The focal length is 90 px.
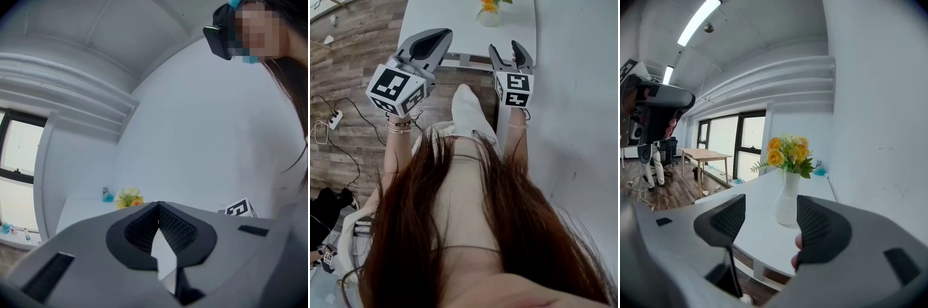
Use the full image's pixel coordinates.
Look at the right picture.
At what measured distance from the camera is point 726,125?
2.319m

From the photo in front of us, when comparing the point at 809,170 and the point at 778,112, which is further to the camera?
the point at 778,112

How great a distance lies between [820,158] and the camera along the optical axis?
1.097 m

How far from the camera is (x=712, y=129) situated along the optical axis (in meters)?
2.635

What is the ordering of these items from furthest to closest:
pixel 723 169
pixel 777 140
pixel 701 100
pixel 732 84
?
pixel 723 169
pixel 701 100
pixel 732 84
pixel 777 140

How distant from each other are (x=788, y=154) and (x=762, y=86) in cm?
141.5

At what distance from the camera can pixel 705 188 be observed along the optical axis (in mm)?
1676

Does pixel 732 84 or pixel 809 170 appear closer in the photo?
pixel 809 170

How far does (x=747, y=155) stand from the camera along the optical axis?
2.133 meters

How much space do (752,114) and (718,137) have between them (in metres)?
1.463

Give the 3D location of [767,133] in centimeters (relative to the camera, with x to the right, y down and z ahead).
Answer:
(-10.1, -32.3, 143.1)

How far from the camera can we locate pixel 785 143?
248 millimetres

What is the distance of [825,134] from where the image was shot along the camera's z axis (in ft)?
3.443

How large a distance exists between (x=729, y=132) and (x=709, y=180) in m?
1.419

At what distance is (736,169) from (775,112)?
69.53 inches

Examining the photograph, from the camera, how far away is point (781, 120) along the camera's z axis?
1.291 meters

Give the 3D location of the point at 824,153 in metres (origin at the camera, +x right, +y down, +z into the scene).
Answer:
(0.646, -0.011, 1.072)
